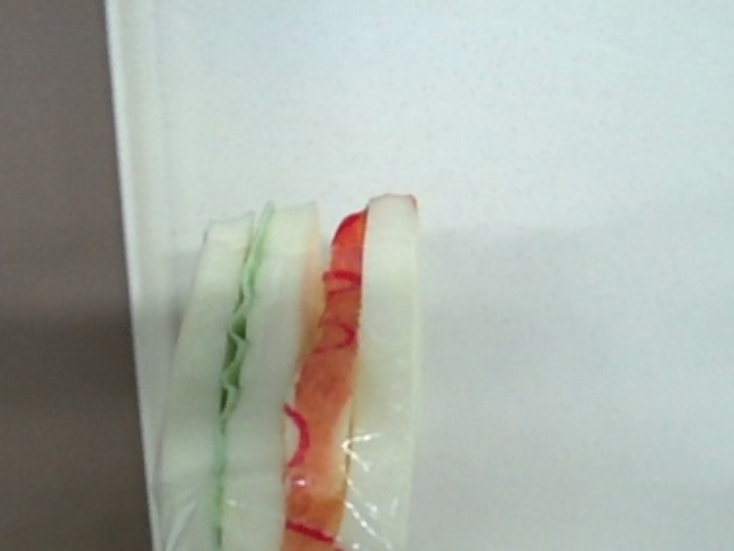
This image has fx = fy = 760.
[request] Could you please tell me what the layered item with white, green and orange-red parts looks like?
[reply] A wrapped sandwich
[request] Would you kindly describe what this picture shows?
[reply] A layered, sandwich-like item with white, green and orange-red layers in clear wrapping lies on a pale surface, with a brownish-grey area at the left.
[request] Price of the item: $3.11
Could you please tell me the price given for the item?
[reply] $3.11
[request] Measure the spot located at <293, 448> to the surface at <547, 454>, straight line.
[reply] My estimate is 5.4 inches.
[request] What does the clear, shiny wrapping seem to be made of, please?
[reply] Clear plastic film
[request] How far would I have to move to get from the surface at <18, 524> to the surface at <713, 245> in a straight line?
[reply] It comes to 9.8 inches.
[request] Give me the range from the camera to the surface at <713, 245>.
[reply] Roughly 9.4 inches.
